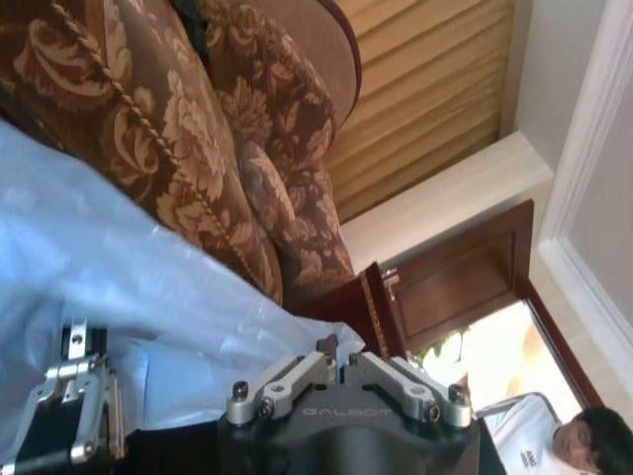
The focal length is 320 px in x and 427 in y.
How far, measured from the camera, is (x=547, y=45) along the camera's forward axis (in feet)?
7.442

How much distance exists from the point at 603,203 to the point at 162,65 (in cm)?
284.7

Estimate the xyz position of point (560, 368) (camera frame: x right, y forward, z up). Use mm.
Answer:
(1928, 2576, -773)

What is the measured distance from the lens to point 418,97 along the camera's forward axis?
9.174ft

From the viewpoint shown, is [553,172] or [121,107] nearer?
[121,107]

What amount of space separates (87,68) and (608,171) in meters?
2.873

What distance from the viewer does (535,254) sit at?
2.924 meters

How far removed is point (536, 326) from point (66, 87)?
3.280 metres

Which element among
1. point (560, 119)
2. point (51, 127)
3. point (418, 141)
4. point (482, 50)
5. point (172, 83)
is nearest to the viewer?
point (51, 127)

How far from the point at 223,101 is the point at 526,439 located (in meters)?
1.744

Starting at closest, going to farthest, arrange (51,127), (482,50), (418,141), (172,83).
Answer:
(51,127)
(172,83)
(482,50)
(418,141)

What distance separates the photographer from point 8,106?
624 millimetres

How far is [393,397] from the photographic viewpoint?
0.137 meters

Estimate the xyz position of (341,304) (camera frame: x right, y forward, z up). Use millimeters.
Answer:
(47, 739, -109)

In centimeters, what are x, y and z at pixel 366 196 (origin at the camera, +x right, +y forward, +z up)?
(47.9, 340.7, 35.2)

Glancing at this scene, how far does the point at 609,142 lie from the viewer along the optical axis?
2109 millimetres

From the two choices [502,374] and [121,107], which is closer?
[121,107]

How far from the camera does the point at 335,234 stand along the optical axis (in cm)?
159.2

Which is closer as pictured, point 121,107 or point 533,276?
point 121,107

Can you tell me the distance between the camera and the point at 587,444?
132.8 centimetres

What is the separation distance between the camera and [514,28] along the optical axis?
8.435 feet

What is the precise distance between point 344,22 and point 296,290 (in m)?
1.108

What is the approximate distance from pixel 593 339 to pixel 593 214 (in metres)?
0.738
